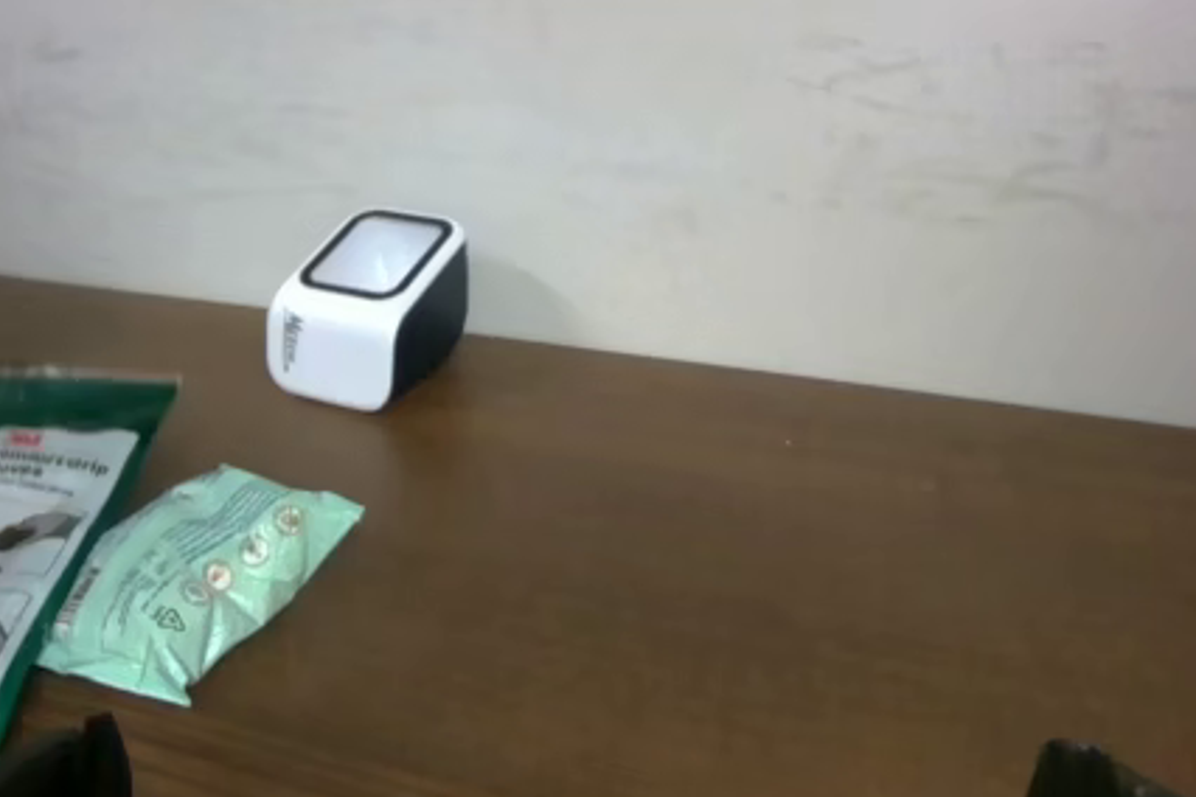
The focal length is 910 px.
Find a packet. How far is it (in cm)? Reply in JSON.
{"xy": [203, 565], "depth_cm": 33.9}
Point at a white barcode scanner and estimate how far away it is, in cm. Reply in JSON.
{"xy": [371, 304], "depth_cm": 52.7}
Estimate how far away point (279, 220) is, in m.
0.657
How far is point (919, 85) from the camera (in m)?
0.517
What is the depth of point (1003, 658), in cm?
37.4
